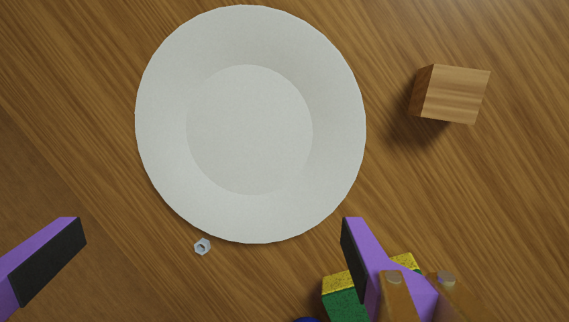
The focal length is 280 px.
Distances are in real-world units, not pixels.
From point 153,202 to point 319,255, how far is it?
20.4cm

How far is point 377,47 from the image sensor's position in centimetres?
26.7

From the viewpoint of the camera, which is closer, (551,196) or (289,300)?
(551,196)

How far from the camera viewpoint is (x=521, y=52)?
251 millimetres

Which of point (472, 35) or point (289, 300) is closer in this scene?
point (472, 35)

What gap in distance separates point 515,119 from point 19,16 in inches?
20.68

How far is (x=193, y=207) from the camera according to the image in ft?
1.038

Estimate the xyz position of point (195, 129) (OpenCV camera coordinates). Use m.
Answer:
(-0.096, -0.034, 0.307)

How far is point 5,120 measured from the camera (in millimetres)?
1411

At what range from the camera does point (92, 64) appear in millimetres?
314

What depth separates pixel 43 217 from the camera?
4.921 feet

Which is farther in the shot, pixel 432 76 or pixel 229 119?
pixel 229 119

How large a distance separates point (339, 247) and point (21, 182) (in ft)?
6.030

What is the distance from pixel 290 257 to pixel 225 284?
9.0 cm

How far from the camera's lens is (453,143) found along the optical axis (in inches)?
10.82

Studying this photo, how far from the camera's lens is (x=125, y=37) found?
302mm

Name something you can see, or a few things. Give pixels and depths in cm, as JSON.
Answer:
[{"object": "block", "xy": [448, 93], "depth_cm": 22.8}, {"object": "nut", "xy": [200, 249], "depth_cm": 33.8}, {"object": "plate", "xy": [250, 124], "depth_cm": 29.7}]

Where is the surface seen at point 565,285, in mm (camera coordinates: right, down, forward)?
(283, 126, 286)
